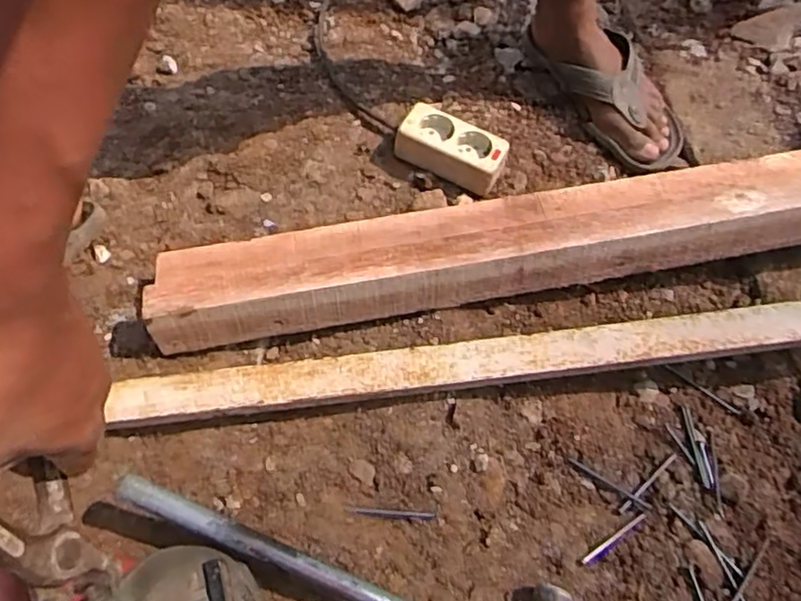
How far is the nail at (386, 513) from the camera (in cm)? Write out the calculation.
Edges: (348, 510), (436, 516)
Physical size ≈ 7.0 cm
Size in the image = √((436 − 348)² + (516 − 510)²) = 88 px
Focal length ≈ 650 px
Distance from the camera = focal length × physical size / size in the image = 650 × 7.0 / 88 = 51.7 cm
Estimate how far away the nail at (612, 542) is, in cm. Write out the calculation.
Edges: (581, 565), (646, 516)
Physical size ≈ 6.5 cm
Size in the image = √((646 − 581)² + (565 − 516)²) = 81 px
Distance from the camera = focal length × physical size / size in the image = 650 × 6.5 / 81 = 52.2 cm
